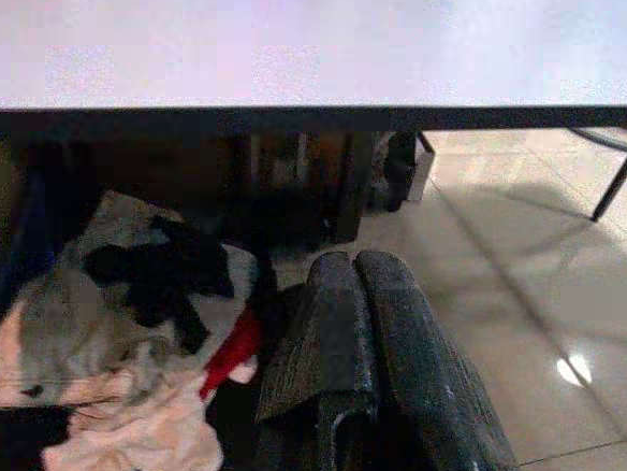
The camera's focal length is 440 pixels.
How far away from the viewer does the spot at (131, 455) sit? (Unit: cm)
52.1 cm
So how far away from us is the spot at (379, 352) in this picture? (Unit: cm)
6.3 cm
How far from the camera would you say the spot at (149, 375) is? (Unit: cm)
57.7 cm
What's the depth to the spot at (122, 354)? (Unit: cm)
57.5 cm
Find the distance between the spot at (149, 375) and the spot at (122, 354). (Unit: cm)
4.5 cm
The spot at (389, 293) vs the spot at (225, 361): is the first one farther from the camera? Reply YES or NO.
NO
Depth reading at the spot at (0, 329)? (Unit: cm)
57.0 cm
